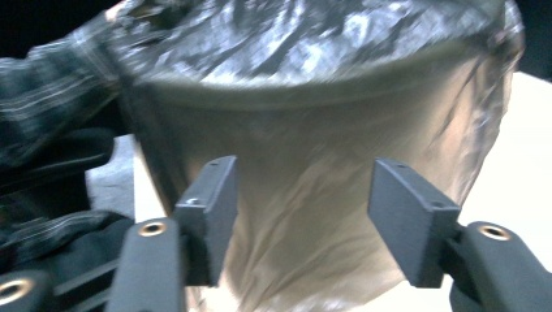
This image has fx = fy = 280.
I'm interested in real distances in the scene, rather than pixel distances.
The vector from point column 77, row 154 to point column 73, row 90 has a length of 0.10 m.
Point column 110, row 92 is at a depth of 0.36 m.
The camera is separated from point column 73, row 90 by 0.34 m.
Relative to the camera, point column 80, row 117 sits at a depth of 0.37 m.
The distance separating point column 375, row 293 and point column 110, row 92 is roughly 0.37 m.
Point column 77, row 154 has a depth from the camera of 0.40 m.
